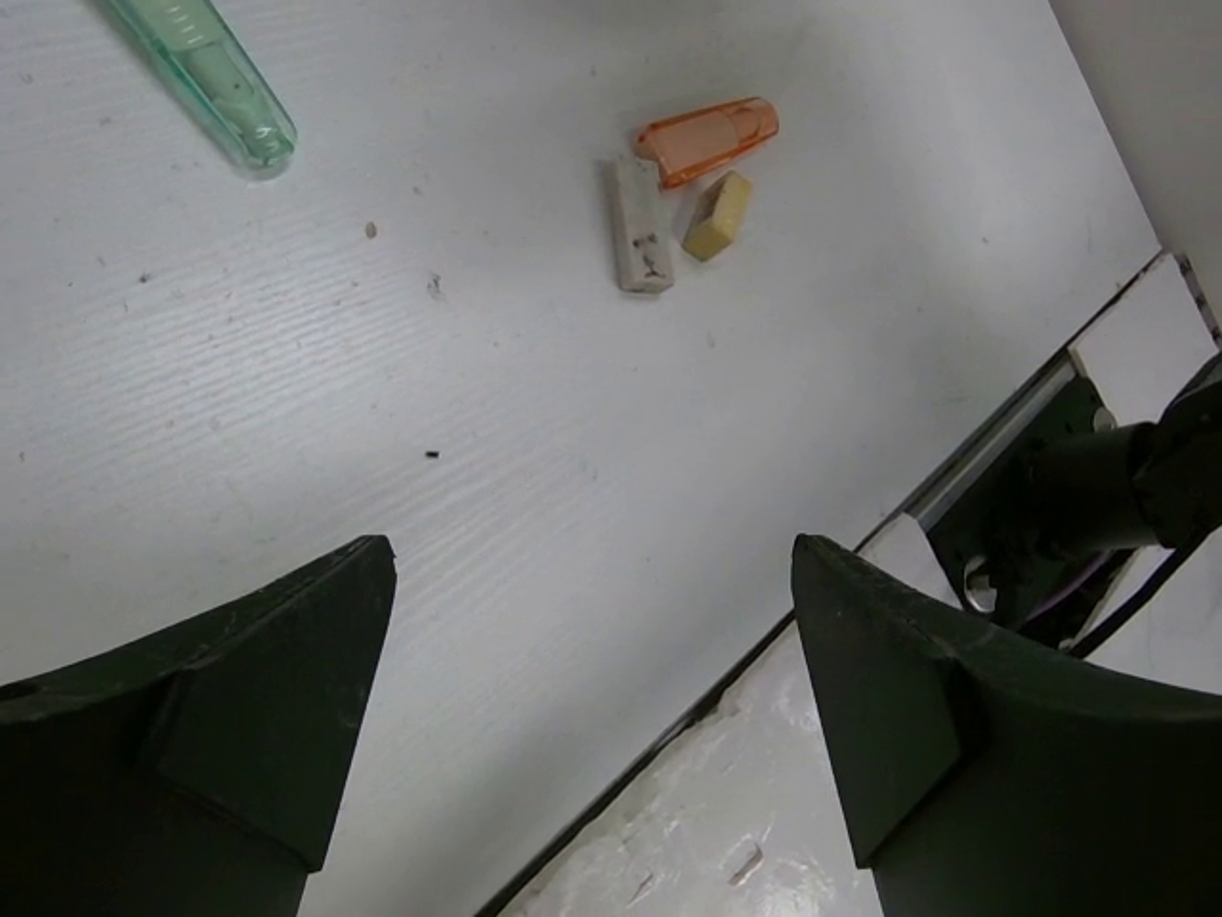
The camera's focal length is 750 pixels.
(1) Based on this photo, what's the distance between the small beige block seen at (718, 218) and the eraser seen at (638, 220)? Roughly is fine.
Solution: 3 centimeters.
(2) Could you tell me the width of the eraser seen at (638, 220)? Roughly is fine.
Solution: 2 centimeters.
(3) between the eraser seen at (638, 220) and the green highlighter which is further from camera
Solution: The eraser.
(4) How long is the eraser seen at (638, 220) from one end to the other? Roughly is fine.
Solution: 6 centimeters.
